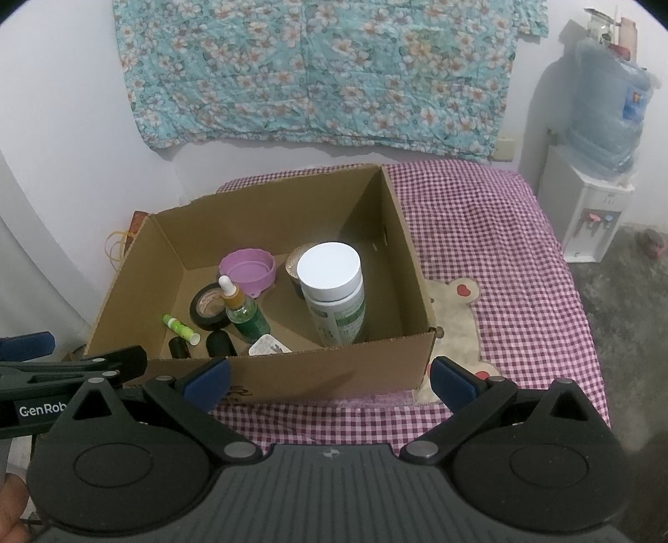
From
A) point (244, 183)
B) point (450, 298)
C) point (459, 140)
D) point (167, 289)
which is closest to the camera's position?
point (450, 298)

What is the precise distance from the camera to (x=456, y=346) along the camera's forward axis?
263mm

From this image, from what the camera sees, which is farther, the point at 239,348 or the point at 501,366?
the point at 239,348

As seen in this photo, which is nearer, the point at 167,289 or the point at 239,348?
the point at 239,348

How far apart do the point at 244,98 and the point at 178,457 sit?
0.993 meters

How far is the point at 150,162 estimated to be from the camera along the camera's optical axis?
91.7 centimetres

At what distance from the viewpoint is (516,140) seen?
774 mm

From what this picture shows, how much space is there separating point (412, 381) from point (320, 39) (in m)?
0.856

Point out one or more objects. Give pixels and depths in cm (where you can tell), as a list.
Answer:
- gold-lidded jar (293, 263)
- white-capped bottle (332, 293): 24.4 cm
- red bag (136, 224)
- white packet (267, 346)

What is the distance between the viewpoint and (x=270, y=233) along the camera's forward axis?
387 millimetres

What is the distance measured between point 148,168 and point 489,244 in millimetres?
1067

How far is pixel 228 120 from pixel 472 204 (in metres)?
0.822

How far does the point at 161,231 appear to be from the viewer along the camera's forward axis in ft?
1.228

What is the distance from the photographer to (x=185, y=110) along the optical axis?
2.745 feet

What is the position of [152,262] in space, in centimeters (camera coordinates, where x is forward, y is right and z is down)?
(36.2, -23.3, -2.9)

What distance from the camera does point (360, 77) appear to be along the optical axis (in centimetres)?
73.3

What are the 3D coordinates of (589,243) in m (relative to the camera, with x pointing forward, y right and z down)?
(0.766, 0.863, -0.137)

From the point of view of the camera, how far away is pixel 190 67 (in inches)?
28.06
